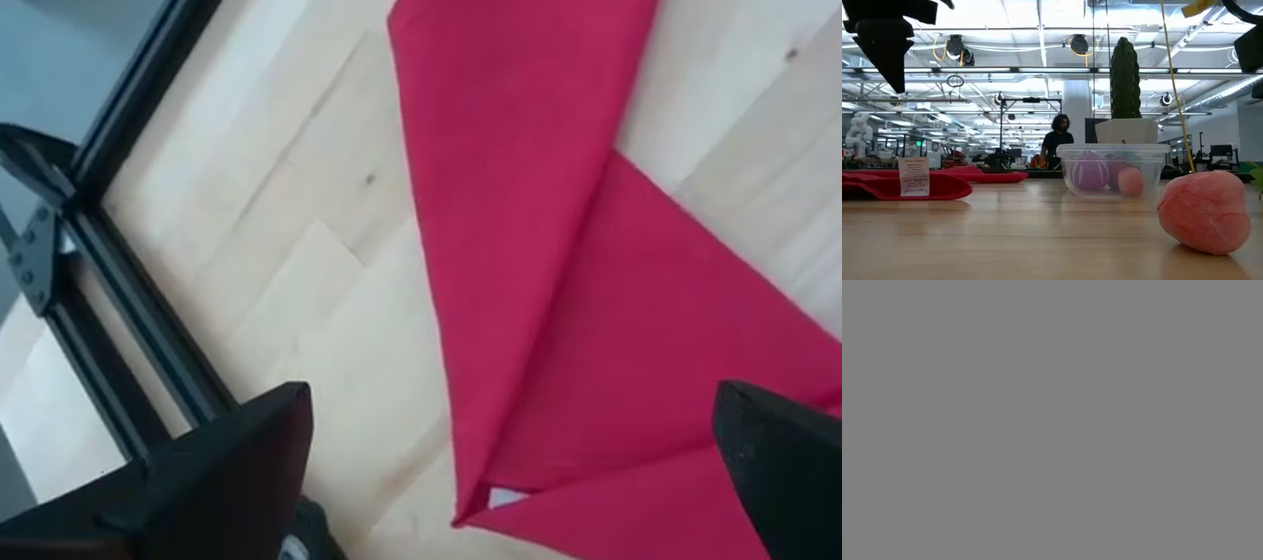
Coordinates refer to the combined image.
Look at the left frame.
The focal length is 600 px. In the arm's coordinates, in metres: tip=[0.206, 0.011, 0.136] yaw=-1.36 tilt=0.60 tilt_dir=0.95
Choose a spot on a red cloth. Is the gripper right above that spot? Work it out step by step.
Red cloth: pixel (607, 285)
Spot straight below the gripper: (642, 380)
Error right in the picture: about -0.013 m
Error up in the picture: about 0.041 m
Picture right, in the arm's axes = (cos(yaw), sin(yaw)) = (cos(-1.36), sin(-1.36)) = (0.209, -0.978)
Picture up, in the arm's axes = (-sin(yaw), cos(yaw)) = (0.978, 0.209)
Move = error right * picture right + error up * picture up = -0.013 * (0.209, -0.978) + 0.041 * (0.978, 0.209) = (0.037, 0.021) m
Goal = tip + move = (0.206, 0.011) + (0.037, 0.021) = (0.243, 0.032) m
Length of the move = sqrt(0.037^2 + 0.021^2) = 0.043 m
Lined up (within 0.02 m)? 0.043 >= 0.02, so no
